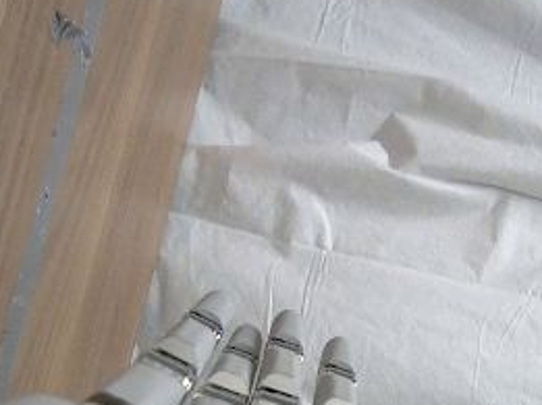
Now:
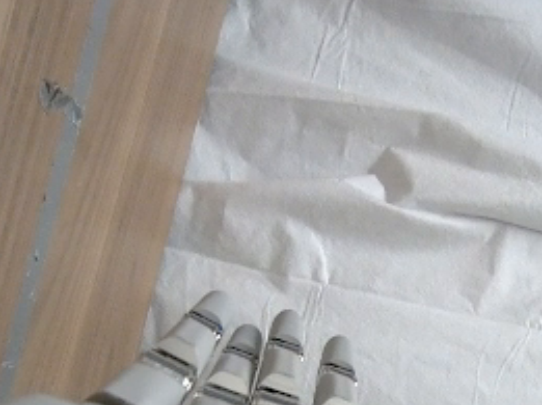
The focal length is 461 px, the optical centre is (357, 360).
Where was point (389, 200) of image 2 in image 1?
[392, 165]
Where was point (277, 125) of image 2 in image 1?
[280, 89]
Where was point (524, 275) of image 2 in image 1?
[526, 243]
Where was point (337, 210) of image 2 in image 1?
[340, 176]
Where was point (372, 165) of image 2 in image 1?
[376, 130]
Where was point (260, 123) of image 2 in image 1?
[264, 88]
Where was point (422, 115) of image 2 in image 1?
[426, 80]
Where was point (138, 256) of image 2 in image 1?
[143, 215]
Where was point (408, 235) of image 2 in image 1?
[410, 202]
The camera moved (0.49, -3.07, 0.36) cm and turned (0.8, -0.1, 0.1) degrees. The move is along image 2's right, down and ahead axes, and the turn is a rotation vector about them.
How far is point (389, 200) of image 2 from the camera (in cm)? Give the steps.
Same point in image 1: (392, 165)
Lens distortion: small, but non-square pixels can throw off triangulation
Estimated depth ≈ 56.8 cm
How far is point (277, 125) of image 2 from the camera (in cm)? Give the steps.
Same point in image 1: (280, 89)
Lens distortion: small, but non-square pixels can throw off triangulation
Estimated depth ≈ 56.0 cm
